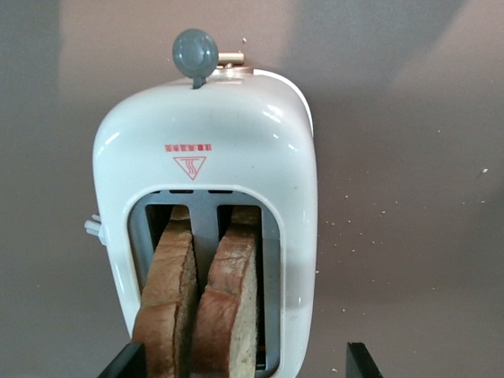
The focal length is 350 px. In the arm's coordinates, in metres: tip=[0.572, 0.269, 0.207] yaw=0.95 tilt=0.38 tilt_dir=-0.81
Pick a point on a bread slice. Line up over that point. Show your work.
Bread slice: at (223, 356)
Going straight down, the gripper lands at: (255, 302)
Gap right in the picture ≈ -0.009 m
Gap up in the picture ≈ 0.007 m (measured in the arm's xy plane; from this camera angle, the point appears below the landing spot)
Picture right, in the arm's axes = (cos(yaw), sin(yaw)) = (cos(0.95), sin(0.95)) = (0.582, 0.813)
Picture up, in the arm's axes = (-sin(yaw), cos(yaw)) = (-0.813, 0.582)
Move = gap right × picture right + gap up × picture up = -0.009 × (0.582, 0.813) + 0.007 × (-0.813, 0.582) = (-0.011, -0.003) m
New position = tip + move = (0.572, 0.269) + (-0.011, -0.003) = (0.561, 0.266) m
Length of the move = √((-0.011)² + (-0.003)²) = 0.011 m
Lined up before the move (within 0.02 m)? 0.011 < 0.02, so yes
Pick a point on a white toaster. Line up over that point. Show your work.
White toaster: at (217, 145)
Going straight down, the gripper lands at: (255, 302)
Gap right in the picture ≈ -0.018 m
Gap up in the picture ≈ 0.084 m
Picture right, in the arm's axes = (cos(yaw), sin(yaw)) = (cos(0.95), sin(0.95)) = (0.582, 0.813)
Picture up, in the arm's axes = (-sin(yaw), cos(yaw)) = (-0.813, 0.582)
Move = gap right × picture right + gap up × picture up = -0.018 × (0.582, 0.813) + 0.084 × (-0.813, 0.582) = (-0.079, 0.034) m
New position = tip + move = (0.572, 0.269) + (-0.079, 0.034) = (0.493, 0.303) m
Length of the move = √((-0.079)² + 0.034²) = 0.086 m
Lined up before the move (within 0.02 m)? 0.086 ≥ 0.02, so no
